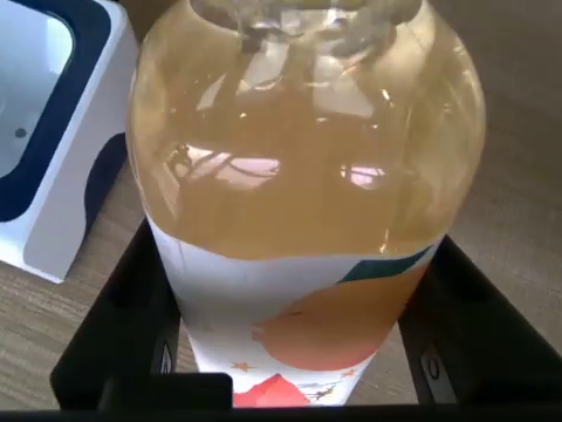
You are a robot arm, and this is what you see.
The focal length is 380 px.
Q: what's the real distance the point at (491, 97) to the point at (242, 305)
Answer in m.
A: 0.228 m
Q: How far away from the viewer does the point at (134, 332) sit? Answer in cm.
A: 7.7 cm
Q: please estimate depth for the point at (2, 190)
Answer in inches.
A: 4.9 in
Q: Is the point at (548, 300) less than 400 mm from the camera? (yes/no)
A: yes
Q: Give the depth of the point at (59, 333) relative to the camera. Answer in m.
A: 0.165 m
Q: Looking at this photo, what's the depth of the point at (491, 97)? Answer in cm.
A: 23.9 cm
